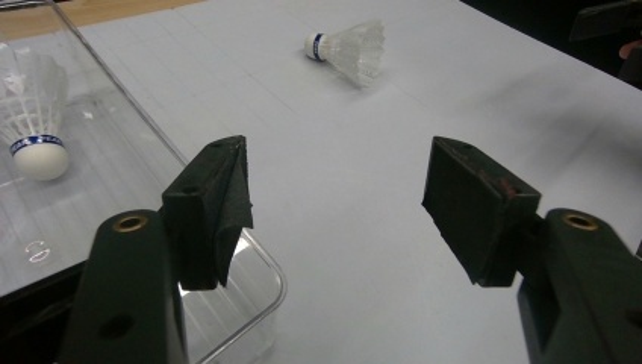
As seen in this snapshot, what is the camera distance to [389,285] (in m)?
0.208

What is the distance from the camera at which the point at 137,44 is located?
326 millimetres

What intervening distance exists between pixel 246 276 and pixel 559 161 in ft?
1.003

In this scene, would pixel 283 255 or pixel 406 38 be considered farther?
pixel 406 38

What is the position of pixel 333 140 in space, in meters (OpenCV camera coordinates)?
(0.010, -0.038, 0.283)

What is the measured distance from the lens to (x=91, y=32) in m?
0.327

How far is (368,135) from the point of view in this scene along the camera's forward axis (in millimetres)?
293

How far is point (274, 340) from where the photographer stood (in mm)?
179

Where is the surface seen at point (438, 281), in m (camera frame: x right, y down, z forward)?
(0.076, 0.064, 0.215)

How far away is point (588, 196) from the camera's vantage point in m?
0.287

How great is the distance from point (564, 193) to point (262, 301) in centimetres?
27.1

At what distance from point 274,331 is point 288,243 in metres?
0.055

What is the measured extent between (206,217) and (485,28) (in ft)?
1.711

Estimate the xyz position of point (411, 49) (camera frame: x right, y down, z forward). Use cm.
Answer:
(10.8, -16.4, 39.8)

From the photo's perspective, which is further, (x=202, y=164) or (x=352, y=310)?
(x=352, y=310)

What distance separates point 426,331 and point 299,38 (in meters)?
0.326

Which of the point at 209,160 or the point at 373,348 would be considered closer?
the point at 209,160

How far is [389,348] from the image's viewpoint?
7.29 inches

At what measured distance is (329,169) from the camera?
261 millimetres

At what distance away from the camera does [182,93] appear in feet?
0.956

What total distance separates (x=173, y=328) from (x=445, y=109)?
335 mm

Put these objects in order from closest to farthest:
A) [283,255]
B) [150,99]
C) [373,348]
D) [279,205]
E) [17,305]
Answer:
1. [17,305]
2. [373,348]
3. [283,255]
4. [279,205]
5. [150,99]

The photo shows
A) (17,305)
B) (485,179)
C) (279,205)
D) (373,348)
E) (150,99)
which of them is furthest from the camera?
(150,99)
